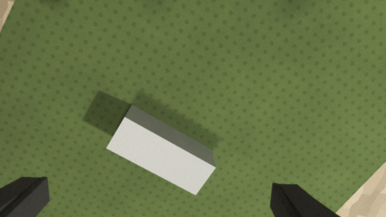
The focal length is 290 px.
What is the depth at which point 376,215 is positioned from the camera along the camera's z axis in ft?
0.956

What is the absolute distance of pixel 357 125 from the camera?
259mm

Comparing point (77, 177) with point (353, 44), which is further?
point (77, 177)

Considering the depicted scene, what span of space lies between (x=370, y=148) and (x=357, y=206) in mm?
65

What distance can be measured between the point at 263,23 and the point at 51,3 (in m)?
0.166

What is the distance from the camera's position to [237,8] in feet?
0.738

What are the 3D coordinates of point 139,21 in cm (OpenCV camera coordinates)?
(-4.3, -6.9, 22.6)

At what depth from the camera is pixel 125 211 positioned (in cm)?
28.2

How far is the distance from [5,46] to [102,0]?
0.087m

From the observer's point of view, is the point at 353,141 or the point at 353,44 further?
the point at 353,141

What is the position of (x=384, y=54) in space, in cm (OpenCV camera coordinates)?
(16.0, -4.5, 23.9)

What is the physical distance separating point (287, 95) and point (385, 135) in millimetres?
102

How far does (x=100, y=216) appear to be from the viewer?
28.3cm

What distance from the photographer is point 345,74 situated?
0.799 ft

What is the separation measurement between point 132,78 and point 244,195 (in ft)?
0.505

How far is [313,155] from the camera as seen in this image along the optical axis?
0.267 m

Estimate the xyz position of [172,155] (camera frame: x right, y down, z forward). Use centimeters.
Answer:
(-1.6, 3.7, 22.9)

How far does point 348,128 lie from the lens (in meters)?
0.260

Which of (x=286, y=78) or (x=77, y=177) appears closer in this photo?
(x=286, y=78)

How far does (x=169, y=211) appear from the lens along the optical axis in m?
0.283

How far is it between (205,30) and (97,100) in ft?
0.356
